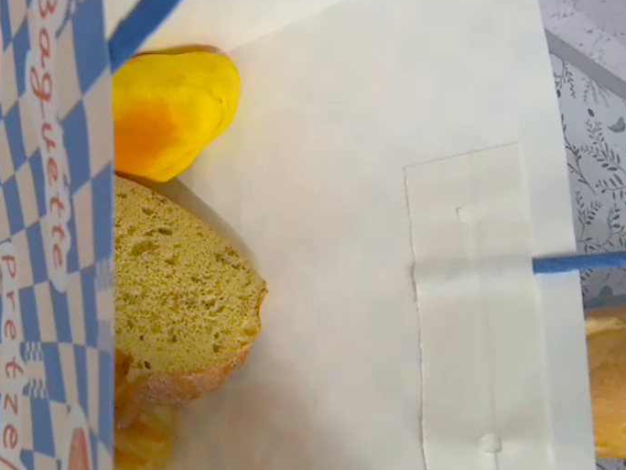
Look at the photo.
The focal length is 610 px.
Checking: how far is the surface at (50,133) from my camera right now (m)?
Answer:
Depth: 0.097 metres.
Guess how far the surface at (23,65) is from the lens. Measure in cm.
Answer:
Somewhere near 10.5 centimetres.
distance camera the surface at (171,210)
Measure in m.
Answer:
About 0.282 metres from the camera.
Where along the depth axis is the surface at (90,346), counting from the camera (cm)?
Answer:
The depth is 8.6 centimetres.
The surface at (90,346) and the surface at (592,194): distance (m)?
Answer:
0.667 metres
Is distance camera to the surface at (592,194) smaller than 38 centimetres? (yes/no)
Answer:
no
